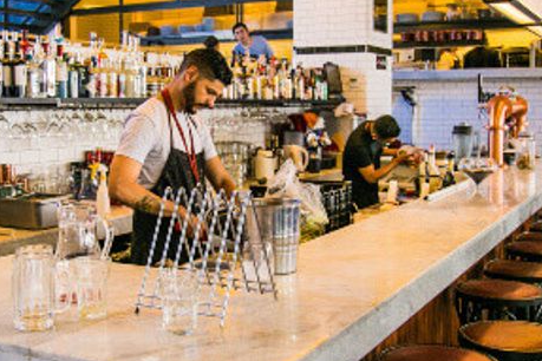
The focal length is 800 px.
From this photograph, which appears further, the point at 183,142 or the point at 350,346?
the point at 183,142

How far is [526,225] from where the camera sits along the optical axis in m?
6.35

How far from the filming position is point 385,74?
29.6 ft

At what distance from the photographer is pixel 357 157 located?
5855 millimetres

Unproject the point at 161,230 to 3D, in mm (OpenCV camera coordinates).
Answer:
(-474, 216, 3426)

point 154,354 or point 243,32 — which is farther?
point 243,32

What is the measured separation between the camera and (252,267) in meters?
2.50

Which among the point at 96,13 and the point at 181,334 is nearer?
the point at 181,334

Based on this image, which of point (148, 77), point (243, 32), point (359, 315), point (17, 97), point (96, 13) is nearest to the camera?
point (359, 315)

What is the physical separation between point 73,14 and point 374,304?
1225 centimetres

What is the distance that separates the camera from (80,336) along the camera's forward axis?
184 centimetres

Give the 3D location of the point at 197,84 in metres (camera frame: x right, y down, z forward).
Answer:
(-0.32, -0.41, 3.41)

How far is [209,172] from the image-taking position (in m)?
3.72

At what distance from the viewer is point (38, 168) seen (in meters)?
5.11

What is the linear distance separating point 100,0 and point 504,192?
32.8 feet

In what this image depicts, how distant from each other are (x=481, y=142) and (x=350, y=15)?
3181 millimetres

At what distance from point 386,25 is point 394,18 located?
2735 millimetres

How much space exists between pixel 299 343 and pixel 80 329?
20.7 inches

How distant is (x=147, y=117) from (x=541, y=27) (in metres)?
5.83

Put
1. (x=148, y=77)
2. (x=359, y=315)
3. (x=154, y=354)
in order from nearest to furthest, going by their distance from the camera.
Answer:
1. (x=154, y=354)
2. (x=359, y=315)
3. (x=148, y=77)

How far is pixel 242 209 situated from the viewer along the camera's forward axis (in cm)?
210

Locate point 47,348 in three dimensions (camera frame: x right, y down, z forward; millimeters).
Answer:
(-492, 370, 1749)

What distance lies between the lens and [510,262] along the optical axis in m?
4.39
